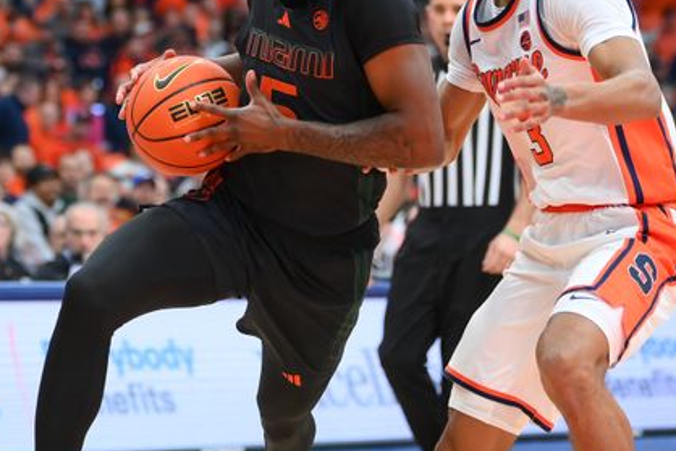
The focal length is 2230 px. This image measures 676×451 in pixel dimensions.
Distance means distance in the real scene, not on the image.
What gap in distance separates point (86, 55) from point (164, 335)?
10.9 metres

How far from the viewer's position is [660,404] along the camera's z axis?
1420 centimetres

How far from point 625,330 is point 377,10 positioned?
3.74 feet

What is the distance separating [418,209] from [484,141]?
47 centimetres

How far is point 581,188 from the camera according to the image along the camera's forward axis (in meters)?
6.47

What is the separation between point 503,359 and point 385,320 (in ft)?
11.2

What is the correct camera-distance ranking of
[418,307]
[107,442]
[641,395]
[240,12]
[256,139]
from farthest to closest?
[240,12]
[641,395]
[107,442]
[418,307]
[256,139]

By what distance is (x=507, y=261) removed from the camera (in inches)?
362

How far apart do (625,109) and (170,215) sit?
135 centimetres

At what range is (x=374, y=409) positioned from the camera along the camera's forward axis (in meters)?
13.1

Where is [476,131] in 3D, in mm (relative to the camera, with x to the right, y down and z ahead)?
(607, -412, 9792)

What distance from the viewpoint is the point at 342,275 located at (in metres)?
6.55

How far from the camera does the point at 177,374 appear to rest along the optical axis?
1233cm

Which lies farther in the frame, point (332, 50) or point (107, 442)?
point (107, 442)

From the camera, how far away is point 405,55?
6.29 metres

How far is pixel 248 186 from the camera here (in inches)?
256

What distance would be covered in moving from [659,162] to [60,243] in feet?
27.5

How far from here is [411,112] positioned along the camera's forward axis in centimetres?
625

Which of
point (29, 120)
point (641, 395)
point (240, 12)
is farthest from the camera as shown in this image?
point (240, 12)

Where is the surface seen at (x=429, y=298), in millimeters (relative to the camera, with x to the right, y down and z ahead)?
(401, 319, 9769)

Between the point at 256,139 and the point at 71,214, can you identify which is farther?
the point at 71,214

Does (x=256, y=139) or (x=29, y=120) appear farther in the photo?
(x=29, y=120)

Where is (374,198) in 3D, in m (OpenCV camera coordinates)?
(0.11, -0.08, 6.62)
